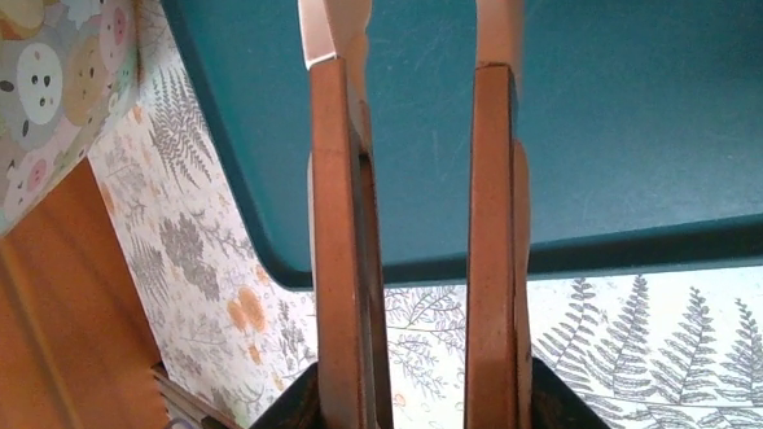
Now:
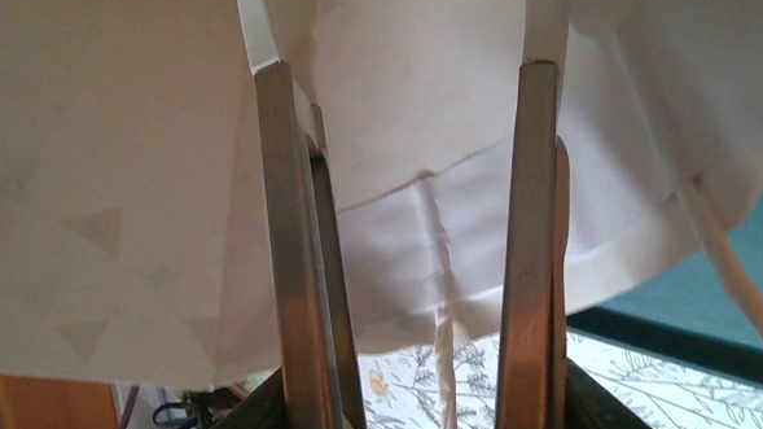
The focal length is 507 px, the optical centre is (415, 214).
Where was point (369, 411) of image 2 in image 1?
hidden
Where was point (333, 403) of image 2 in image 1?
on the gripper
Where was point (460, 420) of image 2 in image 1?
hidden
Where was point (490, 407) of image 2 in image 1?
hidden
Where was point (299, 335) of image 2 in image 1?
on the gripper
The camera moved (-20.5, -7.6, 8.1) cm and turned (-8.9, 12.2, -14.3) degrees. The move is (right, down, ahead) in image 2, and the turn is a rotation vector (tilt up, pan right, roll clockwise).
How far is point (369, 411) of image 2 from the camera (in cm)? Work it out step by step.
Same point in image 1: hidden, so can't triangulate
Depth by eye ≈ 33.8 cm
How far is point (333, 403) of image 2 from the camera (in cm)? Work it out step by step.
Same point in image 1: it moves with the camera, so can't triangulate
Depth by eye ≈ 7.8 cm
